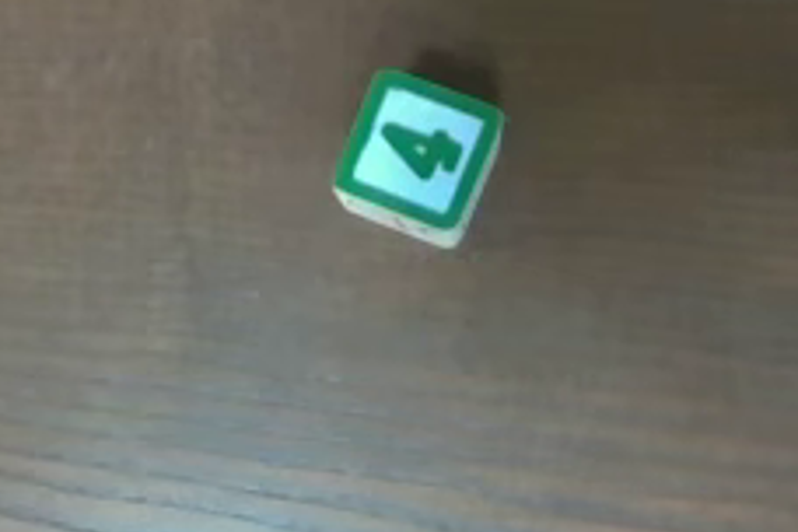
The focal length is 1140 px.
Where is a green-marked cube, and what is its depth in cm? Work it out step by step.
Location: (425, 134)
Edge pixels: (392, 224), (446, 88)
Apparent span = sqrt((446 - 392)^2 + (224 - 88)^2) = 146 px
Real span: about 3.2 cm
Depth = focal length * real span / apparent span = 1140 * 3.2 / 146 = 25.0 cm
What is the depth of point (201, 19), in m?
0.290
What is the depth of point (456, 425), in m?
0.275
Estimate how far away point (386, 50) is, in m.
0.281
